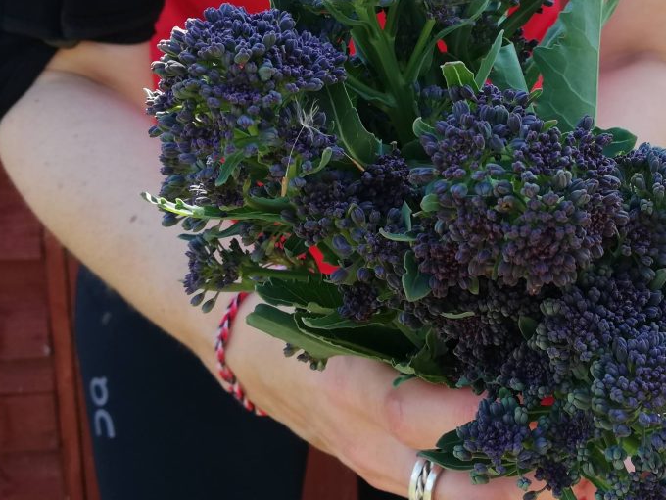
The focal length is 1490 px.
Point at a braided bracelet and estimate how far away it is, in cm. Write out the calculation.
Pixel: (223, 364)
Edge pixels: (227, 302), (244, 408)
Size in the image = √((244 - 227)² + (408 - 302)²) = 107 px
True size ≈ 6.0 cm
Distance from the camera = focal length · true size / size in the image = 1490 · 6.0 / 107 = 83.6 cm
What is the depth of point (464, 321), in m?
0.657
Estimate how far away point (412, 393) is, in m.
0.718
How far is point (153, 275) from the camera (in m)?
0.845
